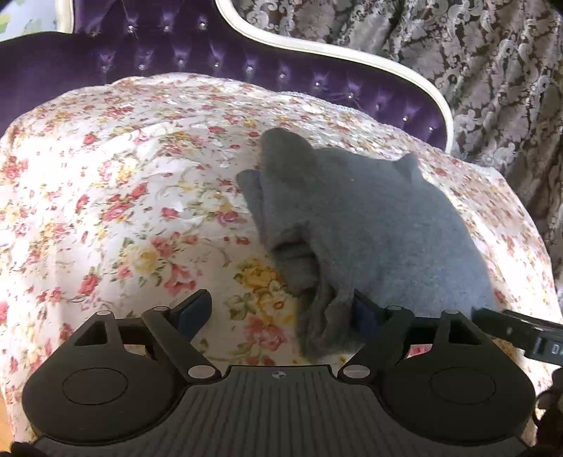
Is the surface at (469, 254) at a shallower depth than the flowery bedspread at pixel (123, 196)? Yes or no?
Yes.

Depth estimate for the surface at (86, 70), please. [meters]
0.393 m.

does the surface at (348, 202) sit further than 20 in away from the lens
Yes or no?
No.

